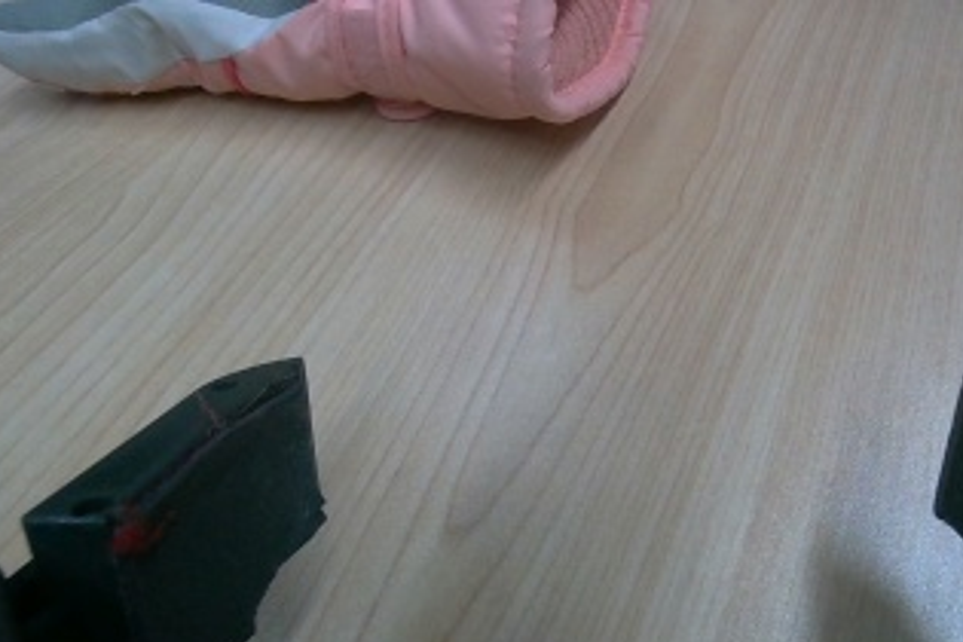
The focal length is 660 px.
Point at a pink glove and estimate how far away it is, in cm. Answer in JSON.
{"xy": [505, 59], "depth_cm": 14.6}
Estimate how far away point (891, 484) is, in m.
0.113
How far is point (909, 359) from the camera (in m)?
0.126
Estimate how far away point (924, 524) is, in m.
0.108
